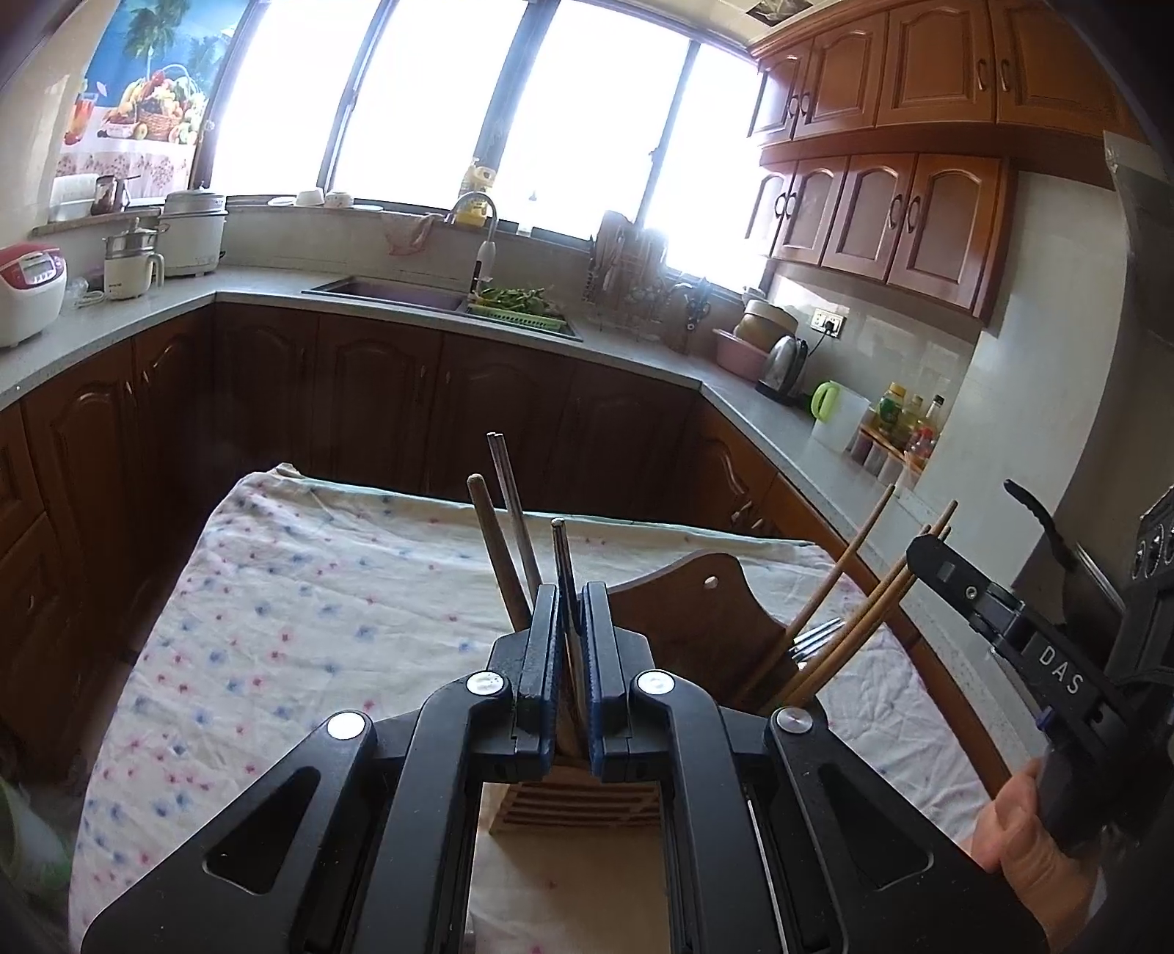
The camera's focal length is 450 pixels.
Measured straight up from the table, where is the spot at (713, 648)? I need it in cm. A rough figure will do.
13 cm
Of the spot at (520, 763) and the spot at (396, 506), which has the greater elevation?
The spot at (520, 763)
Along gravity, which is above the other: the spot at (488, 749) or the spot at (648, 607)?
The spot at (488, 749)
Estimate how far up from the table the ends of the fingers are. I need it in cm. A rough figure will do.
19 cm
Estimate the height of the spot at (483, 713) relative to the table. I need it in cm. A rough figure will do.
21 cm
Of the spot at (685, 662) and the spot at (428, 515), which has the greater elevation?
The spot at (685, 662)
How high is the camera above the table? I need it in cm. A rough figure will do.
29 cm
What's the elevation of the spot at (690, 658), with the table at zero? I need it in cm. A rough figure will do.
13 cm
